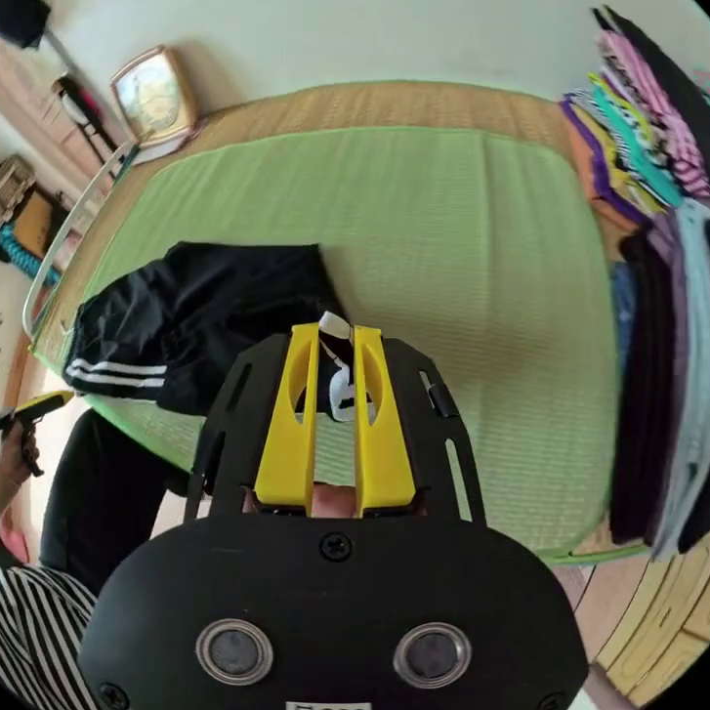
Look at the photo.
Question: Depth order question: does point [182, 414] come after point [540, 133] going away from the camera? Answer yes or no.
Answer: no

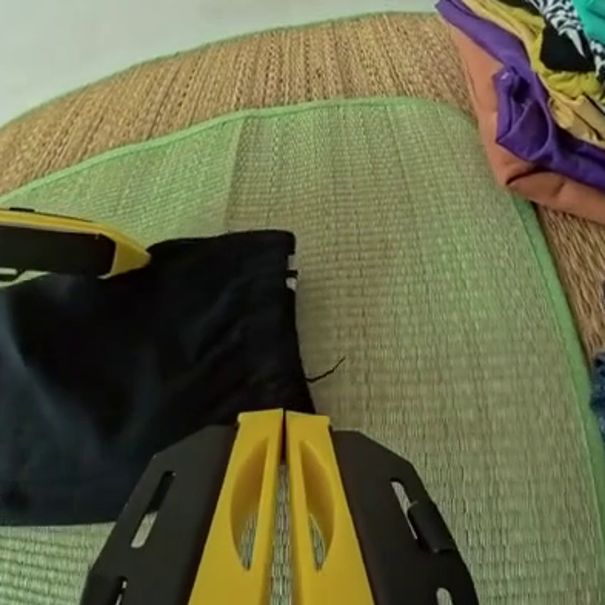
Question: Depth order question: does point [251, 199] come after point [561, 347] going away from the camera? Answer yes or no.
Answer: yes

